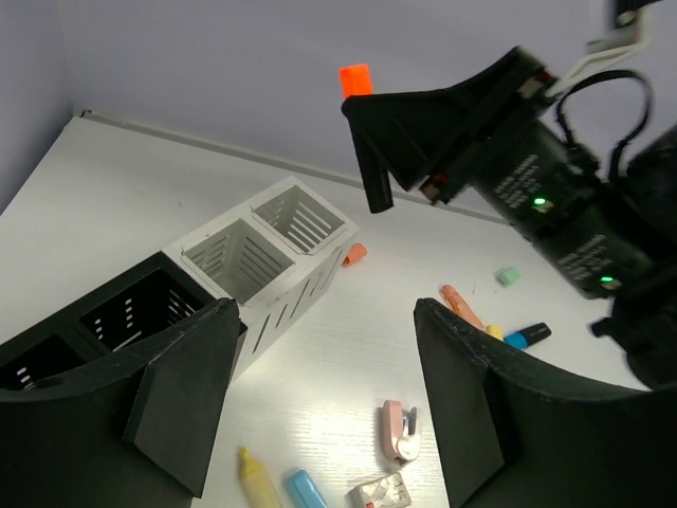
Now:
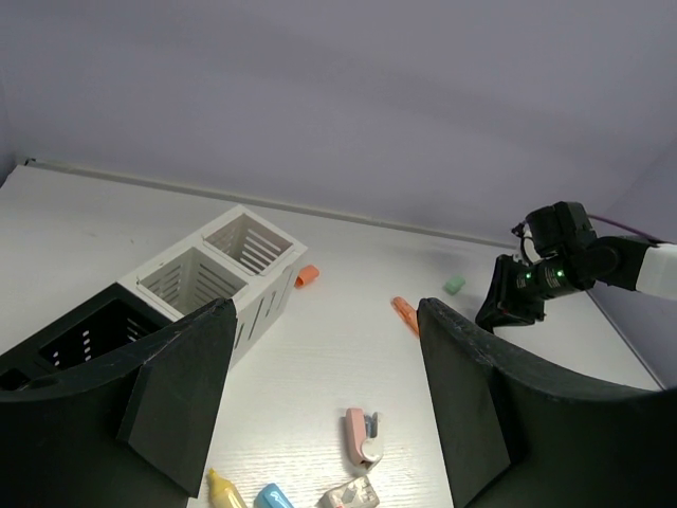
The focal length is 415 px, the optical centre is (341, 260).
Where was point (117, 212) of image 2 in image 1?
[168, 172]
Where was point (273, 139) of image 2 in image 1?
[331, 105]
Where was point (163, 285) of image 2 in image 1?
[208, 256]
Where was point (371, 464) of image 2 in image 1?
[406, 461]
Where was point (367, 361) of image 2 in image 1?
[410, 351]
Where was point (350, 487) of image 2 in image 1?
[382, 484]
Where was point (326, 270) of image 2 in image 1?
[375, 249]
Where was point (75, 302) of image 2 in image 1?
[121, 262]
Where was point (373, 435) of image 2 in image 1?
[411, 432]
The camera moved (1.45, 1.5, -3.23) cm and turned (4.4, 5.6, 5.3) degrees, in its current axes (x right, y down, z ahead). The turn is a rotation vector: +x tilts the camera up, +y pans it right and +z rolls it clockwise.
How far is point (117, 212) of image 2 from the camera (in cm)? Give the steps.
In image 1: (168, 172)
Lens distortion: small
With the camera's turn undone = (168, 172) rotated by (-4.4, -5.6, -5.3) degrees = (114, 220)
Shift in y = 220 - 212 = 8 px, too small to triangulate
Estimated depth ≈ 61.8 cm
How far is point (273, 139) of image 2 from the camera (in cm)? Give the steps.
In image 1: (331, 105)
Lens distortion: small
With the camera's turn undone = (331, 105) rotated by (-4.4, -5.6, -5.3) degrees = (278, 143)
Shift in x = 278 - 273 = 5 px, too small to triangulate
Estimated depth ≈ 70.9 cm
